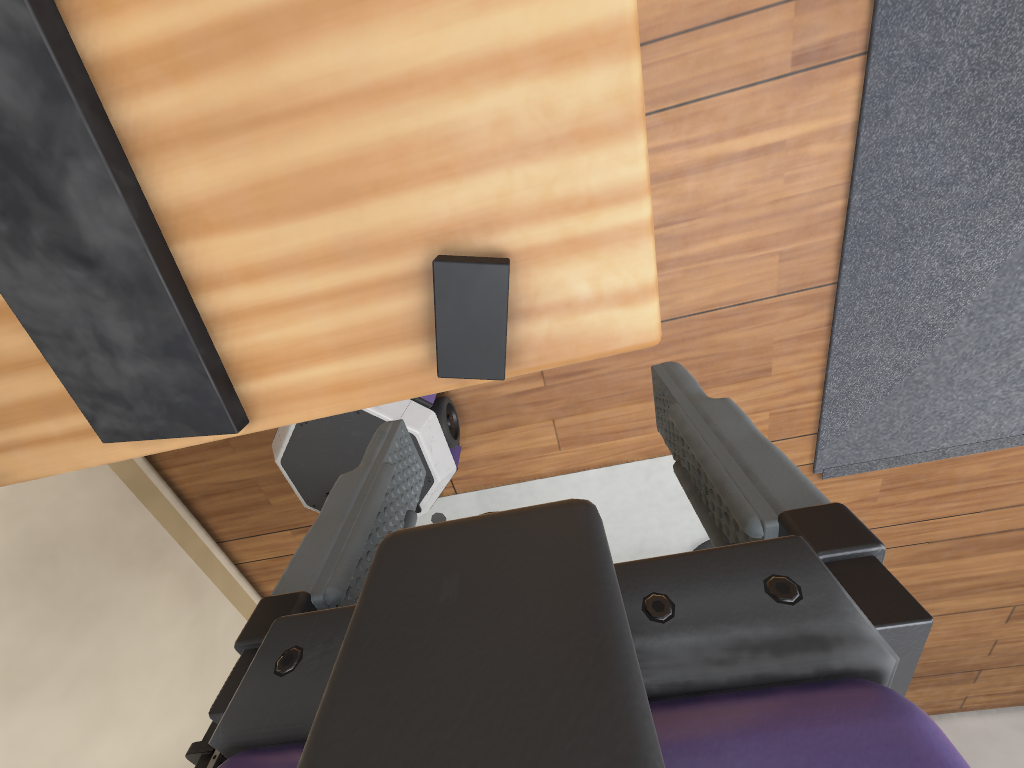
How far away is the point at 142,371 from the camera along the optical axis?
0.389 metres

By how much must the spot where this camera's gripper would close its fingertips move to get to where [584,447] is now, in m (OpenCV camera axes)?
(0.242, 0.203, 1.228)

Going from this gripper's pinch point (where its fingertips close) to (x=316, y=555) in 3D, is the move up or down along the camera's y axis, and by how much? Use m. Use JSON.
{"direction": "down", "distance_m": 0.028}

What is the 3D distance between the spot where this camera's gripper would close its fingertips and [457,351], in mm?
227

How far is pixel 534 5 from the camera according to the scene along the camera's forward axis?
0.921 ft

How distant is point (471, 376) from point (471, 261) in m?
0.106

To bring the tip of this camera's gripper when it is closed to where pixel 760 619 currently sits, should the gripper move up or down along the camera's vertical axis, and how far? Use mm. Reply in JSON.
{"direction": "down", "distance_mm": 17}

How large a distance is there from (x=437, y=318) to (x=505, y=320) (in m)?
0.060

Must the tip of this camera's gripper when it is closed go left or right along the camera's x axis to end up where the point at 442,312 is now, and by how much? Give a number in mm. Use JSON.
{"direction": "left", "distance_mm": 68}

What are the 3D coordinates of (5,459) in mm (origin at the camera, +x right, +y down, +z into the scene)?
(-589, 88, 468)

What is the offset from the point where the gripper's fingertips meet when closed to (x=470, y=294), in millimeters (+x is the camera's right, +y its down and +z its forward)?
(-43, -92, 190)

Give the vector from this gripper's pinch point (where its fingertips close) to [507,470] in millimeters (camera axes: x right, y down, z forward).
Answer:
(-23, 293, 1276)

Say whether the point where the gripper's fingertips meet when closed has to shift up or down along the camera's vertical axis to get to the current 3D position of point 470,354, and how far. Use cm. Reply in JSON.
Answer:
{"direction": "up", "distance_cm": 4.2}

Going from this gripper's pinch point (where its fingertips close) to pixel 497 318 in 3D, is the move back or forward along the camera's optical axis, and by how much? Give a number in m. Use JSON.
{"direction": "forward", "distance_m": 0.200}

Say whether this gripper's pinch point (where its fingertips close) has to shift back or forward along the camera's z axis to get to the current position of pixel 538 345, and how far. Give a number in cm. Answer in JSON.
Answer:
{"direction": "forward", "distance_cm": 24.2}

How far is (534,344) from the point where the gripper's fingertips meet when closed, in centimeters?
24.8

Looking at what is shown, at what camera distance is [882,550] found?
0.226 ft

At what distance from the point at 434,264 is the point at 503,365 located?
109mm

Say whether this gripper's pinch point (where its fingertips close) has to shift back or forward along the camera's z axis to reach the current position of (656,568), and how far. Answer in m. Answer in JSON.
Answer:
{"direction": "back", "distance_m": 0.092}

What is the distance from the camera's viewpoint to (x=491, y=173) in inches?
12.95
